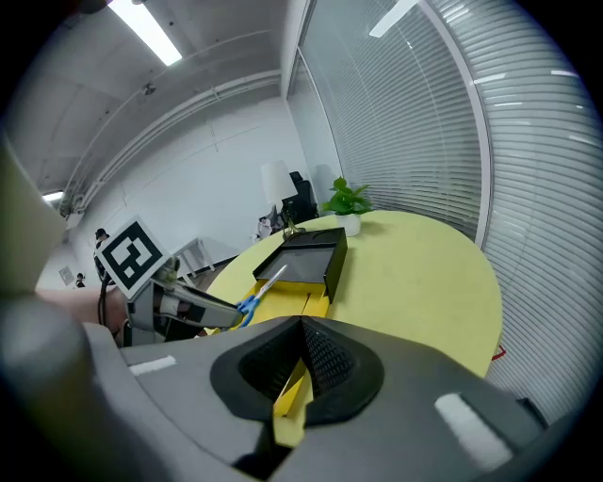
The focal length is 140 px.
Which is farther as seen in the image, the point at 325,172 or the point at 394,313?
the point at 325,172

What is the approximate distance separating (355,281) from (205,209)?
109.92 inches

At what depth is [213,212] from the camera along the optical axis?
91.54 inches

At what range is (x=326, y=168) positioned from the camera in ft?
4.930

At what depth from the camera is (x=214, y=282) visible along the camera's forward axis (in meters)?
0.543

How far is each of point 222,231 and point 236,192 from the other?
0.770 m

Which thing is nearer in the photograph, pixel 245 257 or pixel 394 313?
pixel 394 313

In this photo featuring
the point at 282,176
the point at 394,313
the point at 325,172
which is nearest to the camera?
the point at 394,313

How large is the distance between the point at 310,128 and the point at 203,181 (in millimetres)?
1969

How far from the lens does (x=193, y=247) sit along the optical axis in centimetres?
242.6

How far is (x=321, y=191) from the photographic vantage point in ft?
6.435

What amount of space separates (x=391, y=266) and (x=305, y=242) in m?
0.262

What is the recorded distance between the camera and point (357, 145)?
2.773 ft

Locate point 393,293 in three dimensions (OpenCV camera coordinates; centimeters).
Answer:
(20.0, 10.9, 26.9)

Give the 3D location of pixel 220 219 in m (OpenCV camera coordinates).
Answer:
(-1.494, -0.434, 2.395)

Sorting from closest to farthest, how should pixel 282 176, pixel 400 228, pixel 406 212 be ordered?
1. pixel 400 228
2. pixel 282 176
3. pixel 406 212

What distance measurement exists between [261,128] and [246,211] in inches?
58.31

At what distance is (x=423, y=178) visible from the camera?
19.54 inches

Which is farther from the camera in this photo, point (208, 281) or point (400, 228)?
point (208, 281)

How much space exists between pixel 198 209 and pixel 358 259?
2840 mm

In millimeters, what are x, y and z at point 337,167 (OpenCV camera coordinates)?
(347, -727, 1238)

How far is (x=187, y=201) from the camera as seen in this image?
2.159 meters

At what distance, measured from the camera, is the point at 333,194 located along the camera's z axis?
1.614 m
